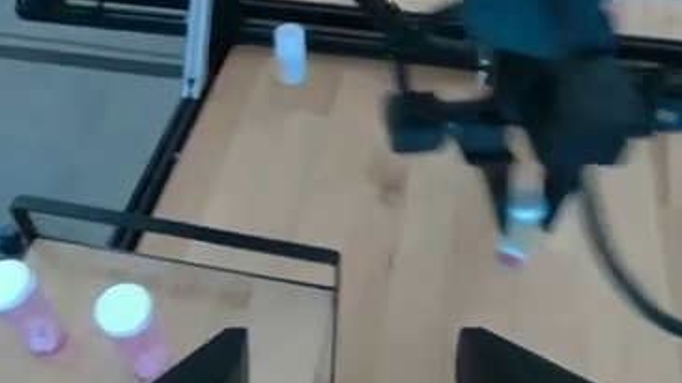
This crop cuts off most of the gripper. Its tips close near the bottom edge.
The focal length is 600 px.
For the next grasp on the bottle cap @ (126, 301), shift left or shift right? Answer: Left
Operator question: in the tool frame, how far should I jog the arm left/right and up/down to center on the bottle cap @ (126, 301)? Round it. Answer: Left: 9 cm, down: 7 cm
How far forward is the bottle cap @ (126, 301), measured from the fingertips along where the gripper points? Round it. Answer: 17 cm
